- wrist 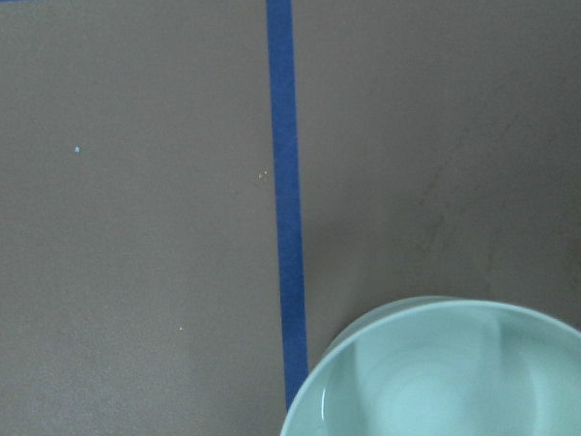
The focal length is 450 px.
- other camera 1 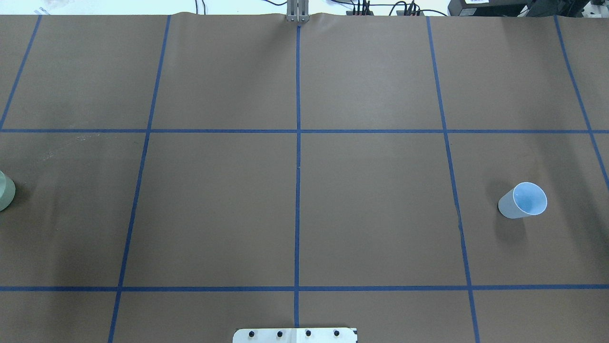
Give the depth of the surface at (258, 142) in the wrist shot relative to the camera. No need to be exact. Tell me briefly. Somewhere near 0.18 m.
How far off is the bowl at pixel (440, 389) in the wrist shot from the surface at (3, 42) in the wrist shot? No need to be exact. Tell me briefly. Somewhere around 0.23 m.
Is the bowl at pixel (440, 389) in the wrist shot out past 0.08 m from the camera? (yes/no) yes
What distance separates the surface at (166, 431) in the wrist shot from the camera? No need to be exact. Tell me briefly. The camera is 0.20 m from the surface at (166, 431) in the wrist shot.
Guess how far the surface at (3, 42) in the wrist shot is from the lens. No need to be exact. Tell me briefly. I'd estimate 0.18 m.
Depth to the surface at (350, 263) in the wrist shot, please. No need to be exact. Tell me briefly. The surface at (350, 263) in the wrist shot sits about 0.19 m away.
